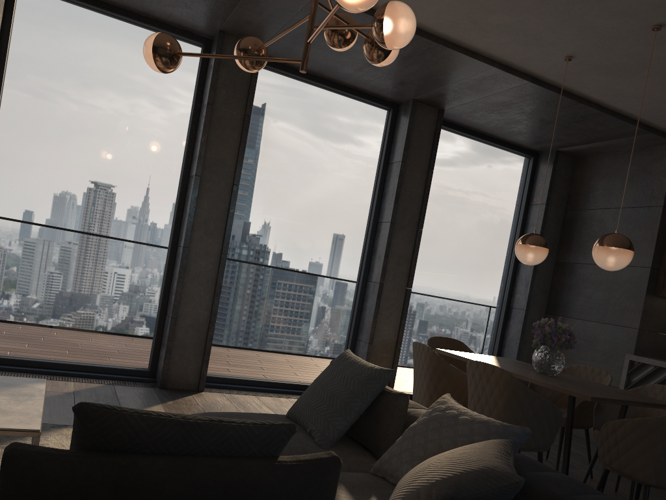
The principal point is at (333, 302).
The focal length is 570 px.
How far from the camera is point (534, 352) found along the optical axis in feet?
13.0

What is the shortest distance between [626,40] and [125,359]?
451cm

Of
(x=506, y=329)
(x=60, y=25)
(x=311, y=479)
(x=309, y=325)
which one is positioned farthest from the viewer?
(x=506, y=329)

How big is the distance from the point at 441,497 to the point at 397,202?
166 inches

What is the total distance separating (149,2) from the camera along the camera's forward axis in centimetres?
444

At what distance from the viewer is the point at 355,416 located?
107 inches

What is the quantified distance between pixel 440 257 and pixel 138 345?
3.23 meters

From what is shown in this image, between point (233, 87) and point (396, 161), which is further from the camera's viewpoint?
point (396, 161)

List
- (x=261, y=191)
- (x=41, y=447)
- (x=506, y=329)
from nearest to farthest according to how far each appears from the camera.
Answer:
(x=41, y=447), (x=261, y=191), (x=506, y=329)

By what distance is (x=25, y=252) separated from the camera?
456cm

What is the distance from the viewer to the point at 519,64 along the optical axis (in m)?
4.47

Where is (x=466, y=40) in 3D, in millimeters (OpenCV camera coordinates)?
(980, -1929, 4233)

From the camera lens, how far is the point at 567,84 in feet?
15.4

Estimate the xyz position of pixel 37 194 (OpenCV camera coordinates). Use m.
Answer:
(-2.34, -0.86, 4.55)

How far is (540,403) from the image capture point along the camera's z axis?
10.4 feet

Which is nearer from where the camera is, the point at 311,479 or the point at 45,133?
the point at 311,479

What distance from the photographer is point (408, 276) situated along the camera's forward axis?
5764 millimetres

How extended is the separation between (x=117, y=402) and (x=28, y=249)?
149cm

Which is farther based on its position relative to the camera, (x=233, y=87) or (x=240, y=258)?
(x=240, y=258)

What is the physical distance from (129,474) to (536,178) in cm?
626

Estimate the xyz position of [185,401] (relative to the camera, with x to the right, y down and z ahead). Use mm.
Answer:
(-1172, 781, 4549)

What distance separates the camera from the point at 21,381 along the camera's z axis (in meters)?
3.08

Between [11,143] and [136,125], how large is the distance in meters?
0.95
